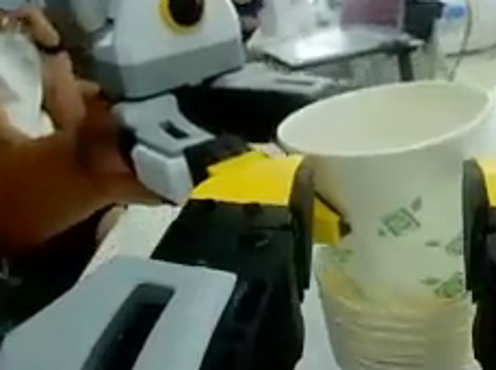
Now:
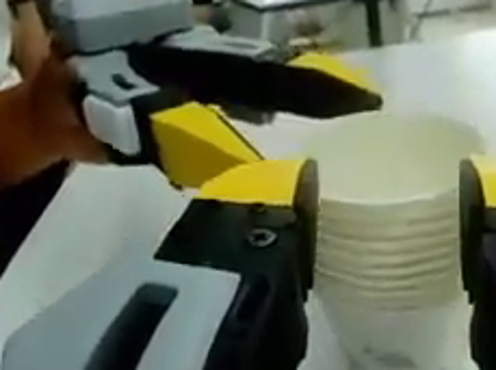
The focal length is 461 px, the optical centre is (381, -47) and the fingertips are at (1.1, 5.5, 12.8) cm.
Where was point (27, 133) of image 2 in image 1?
[72, 181]
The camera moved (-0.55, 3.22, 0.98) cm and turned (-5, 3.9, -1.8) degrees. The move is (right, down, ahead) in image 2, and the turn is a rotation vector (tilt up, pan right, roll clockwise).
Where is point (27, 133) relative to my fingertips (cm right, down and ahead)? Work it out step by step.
Same point in image 1: (72, 181)
Lens distortion: too large to triangulate
Estimated depth ≈ 21.6 cm
Right of the camera ≈ -23.1 cm
Down from the camera ≈ 11.7 cm
Offset = (right, down, depth) − fingertips = (-23.1, 11.7, 21.6) − (1.1, 5.5, 12.8) = (-24.2, 6.2, 8.8) cm
Would the fingertips close on that exact spot? no
